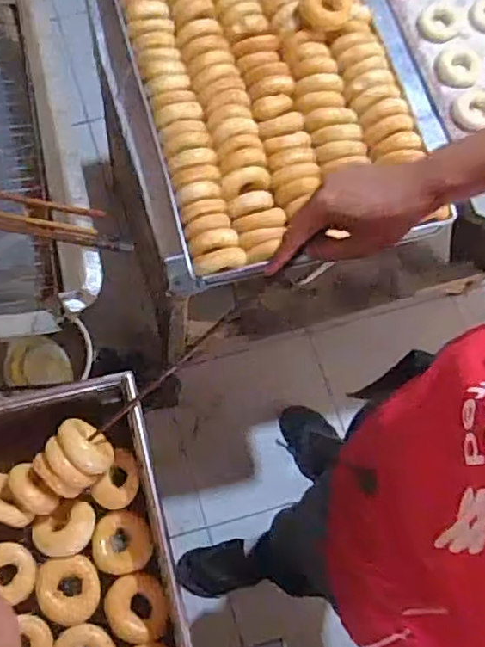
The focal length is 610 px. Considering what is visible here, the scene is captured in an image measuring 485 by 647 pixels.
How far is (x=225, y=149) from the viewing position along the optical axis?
876 millimetres

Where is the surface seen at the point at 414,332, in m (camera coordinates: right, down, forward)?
(0.430, 0.025, 1.705)

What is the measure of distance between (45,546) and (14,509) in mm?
57

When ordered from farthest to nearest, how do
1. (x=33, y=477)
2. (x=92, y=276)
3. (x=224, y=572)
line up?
(x=224, y=572) > (x=92, y=276) > (x=33, y=477)

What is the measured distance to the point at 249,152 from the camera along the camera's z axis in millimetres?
882

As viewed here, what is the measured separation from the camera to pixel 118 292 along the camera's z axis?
139.9 centimetres

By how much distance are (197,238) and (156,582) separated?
437 mm

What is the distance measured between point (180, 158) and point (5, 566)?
1.921 feet

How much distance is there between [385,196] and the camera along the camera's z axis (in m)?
0.58

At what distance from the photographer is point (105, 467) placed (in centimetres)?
68.5

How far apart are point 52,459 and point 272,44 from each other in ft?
2.22

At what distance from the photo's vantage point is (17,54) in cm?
91.6

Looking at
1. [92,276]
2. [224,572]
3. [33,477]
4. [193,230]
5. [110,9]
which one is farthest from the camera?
[224,572]

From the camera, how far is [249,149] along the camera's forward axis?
34.76 inches

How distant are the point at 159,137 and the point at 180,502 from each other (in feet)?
3.04

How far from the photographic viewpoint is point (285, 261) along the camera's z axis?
0.65 metres

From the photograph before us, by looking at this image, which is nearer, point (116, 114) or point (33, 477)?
point (33, 477)

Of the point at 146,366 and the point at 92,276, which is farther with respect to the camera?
the point at 146,366

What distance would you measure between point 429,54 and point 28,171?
65.2 cm

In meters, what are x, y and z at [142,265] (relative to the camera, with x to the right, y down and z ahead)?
(-0.238, -0.134, 1.395)

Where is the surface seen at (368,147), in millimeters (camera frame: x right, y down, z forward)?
(167, -246, 912)

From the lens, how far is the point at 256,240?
847mm

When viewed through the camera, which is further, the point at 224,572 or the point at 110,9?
the point at 224,572
